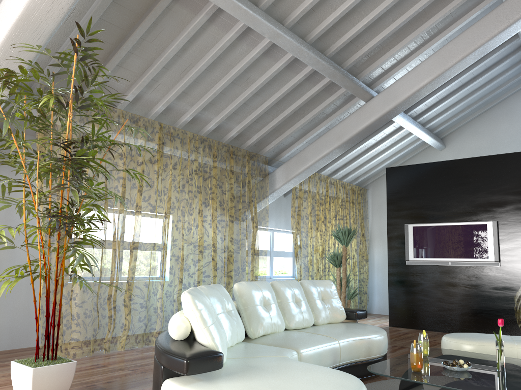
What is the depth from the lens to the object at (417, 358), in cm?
279.1
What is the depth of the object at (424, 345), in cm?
325.2
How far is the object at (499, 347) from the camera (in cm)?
288.9
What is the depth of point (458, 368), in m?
2.85
